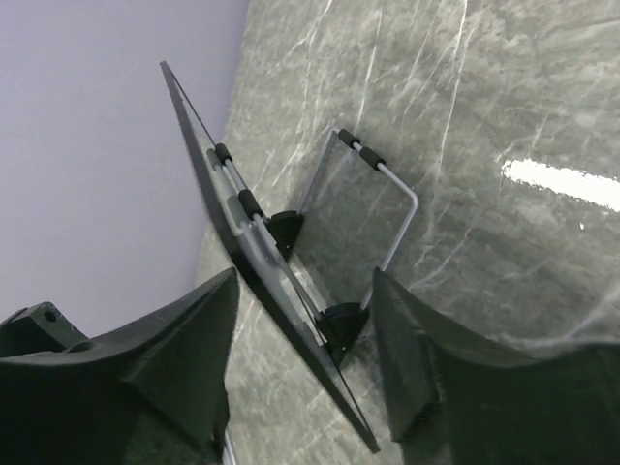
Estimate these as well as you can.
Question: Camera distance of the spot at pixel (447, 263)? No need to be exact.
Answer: The range from the camera to the spot at pixel (447, 263) is 24 cm.

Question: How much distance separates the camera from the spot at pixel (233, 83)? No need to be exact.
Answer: Seen from the camera, the spot at pixel (233, 83) lies at a depth of 73 cm.

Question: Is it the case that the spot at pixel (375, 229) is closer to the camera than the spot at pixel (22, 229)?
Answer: yep

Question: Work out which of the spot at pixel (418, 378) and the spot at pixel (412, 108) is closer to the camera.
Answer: Between the spot at pixel (418, 378) and the spot at pixel (412, 108), the lens is nearest to the spot at pixel (418, 378).

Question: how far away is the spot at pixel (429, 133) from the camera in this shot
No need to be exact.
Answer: The range from the camera to the spot at pixel (429, 133) is 27 cm.

